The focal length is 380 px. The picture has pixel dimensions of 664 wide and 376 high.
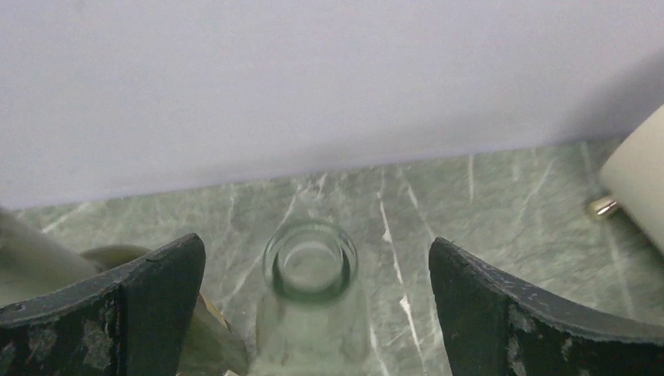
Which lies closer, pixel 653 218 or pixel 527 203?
pixel 653 218

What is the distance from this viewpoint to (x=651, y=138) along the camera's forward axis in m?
0.311

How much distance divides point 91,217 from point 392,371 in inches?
13.71

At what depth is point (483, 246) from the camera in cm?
40.0

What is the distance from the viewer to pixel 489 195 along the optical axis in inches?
17.06

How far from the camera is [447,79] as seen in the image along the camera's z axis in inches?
14.47

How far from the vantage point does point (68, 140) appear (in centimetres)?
35.5

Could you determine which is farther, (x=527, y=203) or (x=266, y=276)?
(x=527, y=203)

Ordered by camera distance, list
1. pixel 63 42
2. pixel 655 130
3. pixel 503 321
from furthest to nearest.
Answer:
pixel 655 130 → pixel 63 42 → pixel 503 321

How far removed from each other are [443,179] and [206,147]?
10.42 inches

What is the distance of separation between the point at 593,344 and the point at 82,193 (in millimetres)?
475

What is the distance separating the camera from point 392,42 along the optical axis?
0.323 metres

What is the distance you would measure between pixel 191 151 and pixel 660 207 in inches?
17.11

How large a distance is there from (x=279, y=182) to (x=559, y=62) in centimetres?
31.0

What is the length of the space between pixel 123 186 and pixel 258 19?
0.819 feet

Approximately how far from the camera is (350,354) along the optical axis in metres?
0.341

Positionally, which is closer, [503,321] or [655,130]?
[503,321]

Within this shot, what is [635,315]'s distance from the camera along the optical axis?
0.365m

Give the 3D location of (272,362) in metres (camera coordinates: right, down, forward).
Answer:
(-0.053, 0.156, 0.336)

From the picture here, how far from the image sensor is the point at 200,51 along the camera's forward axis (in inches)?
11.87

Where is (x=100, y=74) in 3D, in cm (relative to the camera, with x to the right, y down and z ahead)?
(-18.5, -9.0, 30.4)

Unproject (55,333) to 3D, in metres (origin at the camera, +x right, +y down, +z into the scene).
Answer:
(-0.051, 0.027, 0.068)

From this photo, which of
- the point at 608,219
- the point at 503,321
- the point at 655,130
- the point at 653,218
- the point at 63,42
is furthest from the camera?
the point at 608,219
